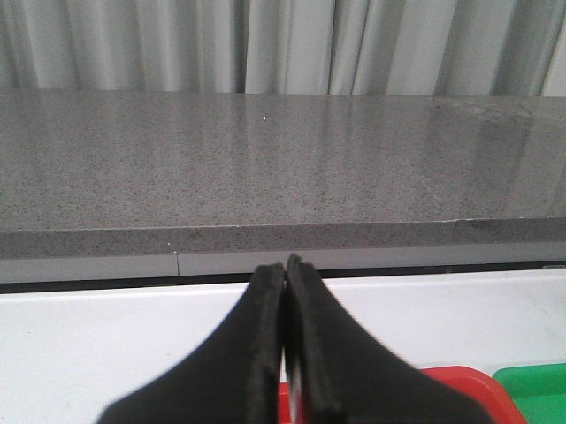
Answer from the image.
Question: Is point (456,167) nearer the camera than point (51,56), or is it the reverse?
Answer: Point (456,167) is closer to the camera.

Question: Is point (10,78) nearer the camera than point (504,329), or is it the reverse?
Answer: Point (504,329) is closer to the camera.

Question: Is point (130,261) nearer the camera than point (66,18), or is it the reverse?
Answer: Point (130,261) is closer to the camera.

